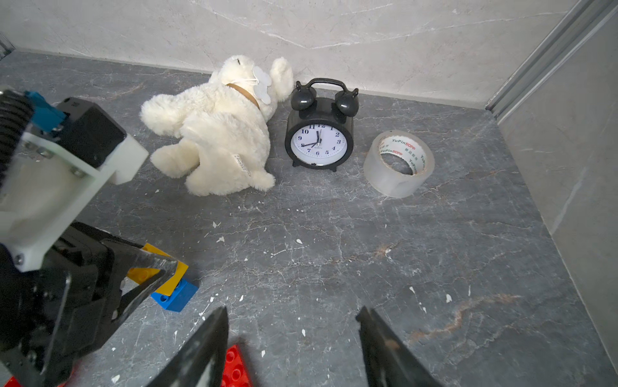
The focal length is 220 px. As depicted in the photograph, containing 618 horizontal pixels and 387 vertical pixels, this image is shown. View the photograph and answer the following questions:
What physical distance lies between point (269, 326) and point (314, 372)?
0.067 metres

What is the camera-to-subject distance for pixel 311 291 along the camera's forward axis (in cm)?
28.1

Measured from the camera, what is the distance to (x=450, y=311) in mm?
279

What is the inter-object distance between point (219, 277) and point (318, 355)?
0.491 ft

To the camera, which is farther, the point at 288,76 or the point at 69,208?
the point at 288,76

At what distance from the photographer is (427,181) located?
376 millimetres

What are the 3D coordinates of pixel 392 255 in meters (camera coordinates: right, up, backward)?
(0.136, -0.082, -0.310)

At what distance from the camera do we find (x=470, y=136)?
1.436 ft

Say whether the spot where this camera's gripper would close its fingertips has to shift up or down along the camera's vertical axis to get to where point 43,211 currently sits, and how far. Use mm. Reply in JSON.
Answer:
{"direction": "up", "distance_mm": 42}

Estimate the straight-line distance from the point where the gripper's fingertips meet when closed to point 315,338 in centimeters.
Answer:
19.5

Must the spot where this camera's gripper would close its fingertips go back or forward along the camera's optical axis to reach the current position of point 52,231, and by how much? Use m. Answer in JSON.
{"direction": "forward", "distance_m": 0.020}

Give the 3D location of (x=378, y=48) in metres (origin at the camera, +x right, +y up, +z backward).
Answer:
(0.162, 0.271, -0.430)

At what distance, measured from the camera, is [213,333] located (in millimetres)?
80

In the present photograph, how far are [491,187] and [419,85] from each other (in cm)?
24.5

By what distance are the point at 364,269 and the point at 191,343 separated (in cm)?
26.3

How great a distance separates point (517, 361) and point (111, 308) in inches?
16.47

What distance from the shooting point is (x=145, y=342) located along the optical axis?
0.245m

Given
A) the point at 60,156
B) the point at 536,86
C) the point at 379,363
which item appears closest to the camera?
the point at 379,363

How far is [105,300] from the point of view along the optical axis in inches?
5.27

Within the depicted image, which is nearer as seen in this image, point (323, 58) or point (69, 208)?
point (69, 208)

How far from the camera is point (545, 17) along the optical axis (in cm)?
36.7

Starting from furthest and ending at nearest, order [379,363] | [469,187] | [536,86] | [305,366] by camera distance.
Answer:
[536,86]
[469,187]
[305,366]
[379,363]

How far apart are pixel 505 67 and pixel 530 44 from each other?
0.043 meters

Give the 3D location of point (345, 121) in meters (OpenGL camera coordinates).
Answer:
(0.064, 0.091, -0.291)

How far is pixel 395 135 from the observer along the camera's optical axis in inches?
14.28

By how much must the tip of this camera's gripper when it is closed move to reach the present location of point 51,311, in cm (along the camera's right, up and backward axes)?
(-12.7, -0.5, -1.5)

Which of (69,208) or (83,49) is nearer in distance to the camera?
(69,208)
